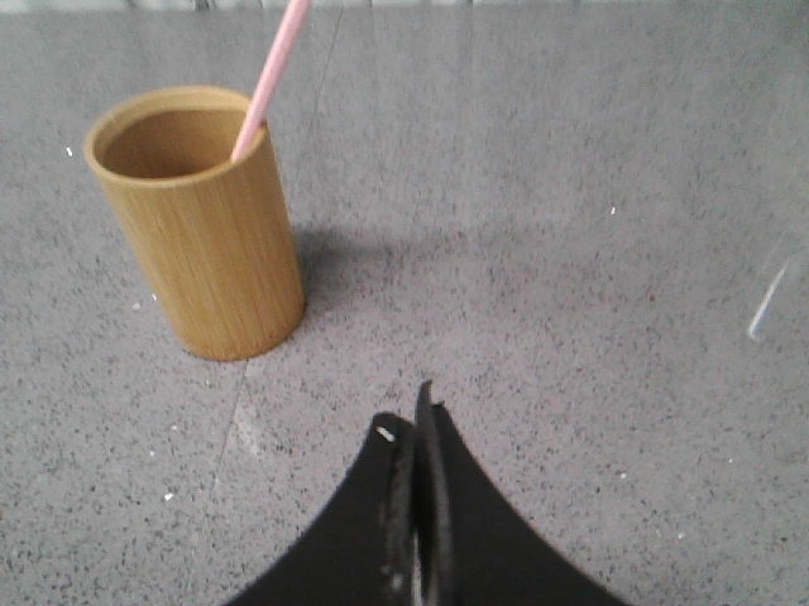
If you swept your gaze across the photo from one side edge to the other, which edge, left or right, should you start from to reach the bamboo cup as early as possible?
left
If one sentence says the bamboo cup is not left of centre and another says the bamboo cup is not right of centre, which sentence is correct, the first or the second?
the second
